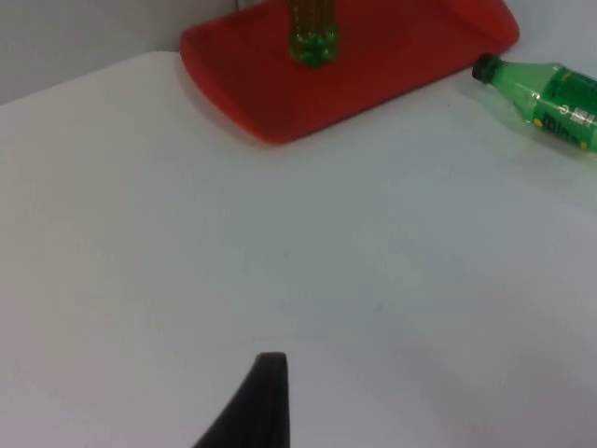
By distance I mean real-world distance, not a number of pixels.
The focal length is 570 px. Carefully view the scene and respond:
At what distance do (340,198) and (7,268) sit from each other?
1.024 feet

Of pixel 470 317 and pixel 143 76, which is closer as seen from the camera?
pixel 470 317

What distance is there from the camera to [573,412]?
404mm

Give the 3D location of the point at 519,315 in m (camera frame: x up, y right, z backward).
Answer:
(-0.064, 0.172, -0.457)

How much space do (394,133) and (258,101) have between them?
0.16 metres

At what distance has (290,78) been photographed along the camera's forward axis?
26.59 inches

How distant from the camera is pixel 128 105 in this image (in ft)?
2.19

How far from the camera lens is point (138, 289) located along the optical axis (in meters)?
0.50

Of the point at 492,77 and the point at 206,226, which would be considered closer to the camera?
the point at 206,226

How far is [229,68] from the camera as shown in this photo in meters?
0.69

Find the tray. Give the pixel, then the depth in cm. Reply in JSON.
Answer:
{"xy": [392, 65], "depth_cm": 67.9}

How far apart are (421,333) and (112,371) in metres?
0.24

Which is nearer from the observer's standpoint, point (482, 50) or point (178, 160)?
point (178, 160)

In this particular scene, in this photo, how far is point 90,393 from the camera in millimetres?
438

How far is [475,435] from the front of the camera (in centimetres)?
39.8

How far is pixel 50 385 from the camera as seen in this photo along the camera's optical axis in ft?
1.46

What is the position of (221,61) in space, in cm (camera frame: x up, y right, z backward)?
(21.2, -9.9, -70.3)

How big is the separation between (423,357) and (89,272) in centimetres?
29.9
